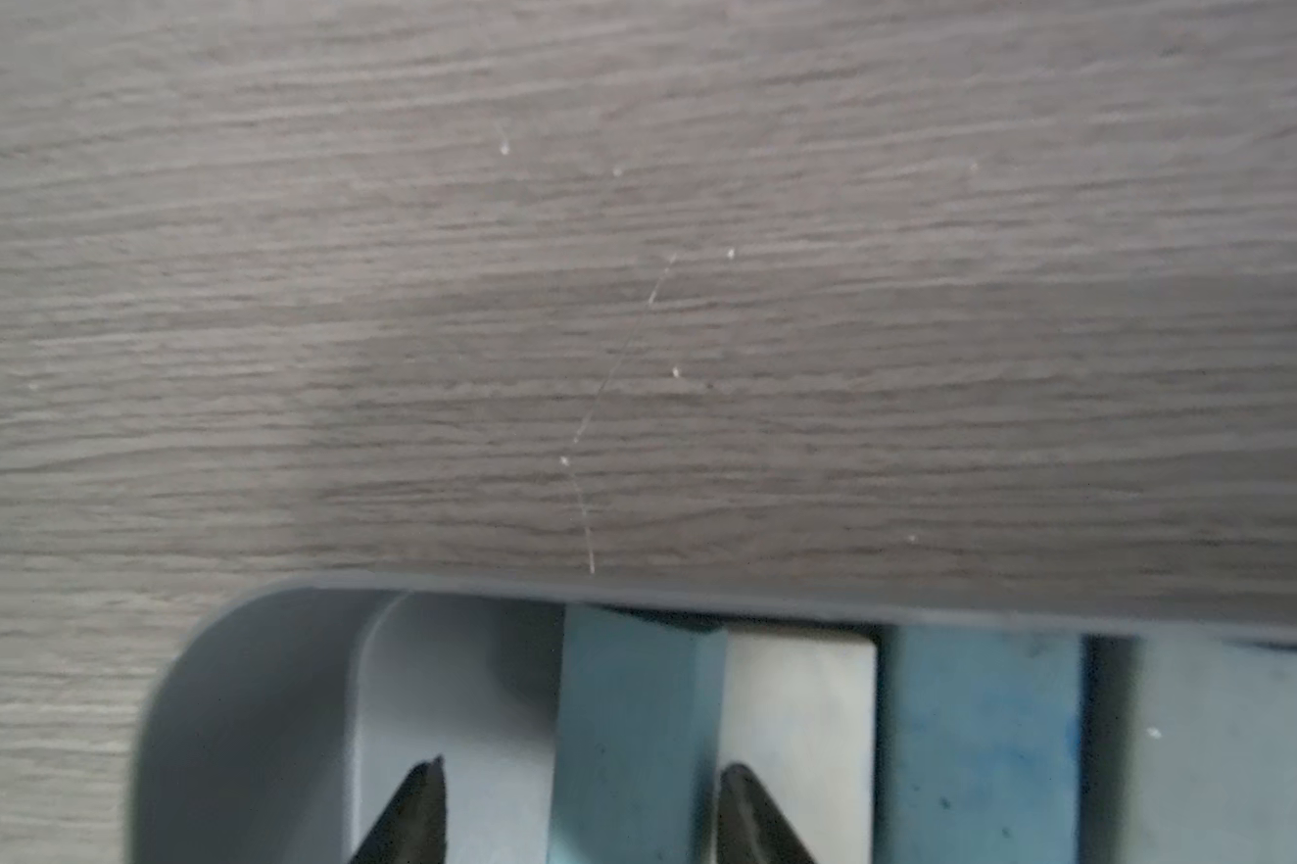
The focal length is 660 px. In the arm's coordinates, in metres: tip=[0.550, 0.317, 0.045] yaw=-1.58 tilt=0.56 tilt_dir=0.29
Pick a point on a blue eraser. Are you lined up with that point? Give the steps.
Blue eraser: at (628, 722)
Spot straight below the gripper: (603, 793)
Gap right in the picture ≈ 0.004 m
Gap up in the picture ≈ 0.010 m
Picture right, in the arm's axes = (cos(yaw), sin(yaw)) = (cos(-1.58), sin(-1.58)) = (-0.009, -1.000)
Picture up, in the arm's axes = (-sin(yaw), cos(yaw)) = (1.000, -0.009)
Move = gap right × picture right + gap up × picture up = 0.004 × (-0.009, -1.000) + 0.010 × (1.000, -0.009) = (0.010, -0.004) m
Goal = tip + move = (0.550, 0.317) + (0.010, -0.004) = (0.560, 0.313) m
Length of the move = √(0.010² + (-0.004)²) = 0.011 m
Lined up (within 0.02 m)? 0.011 < 0.02, so yes
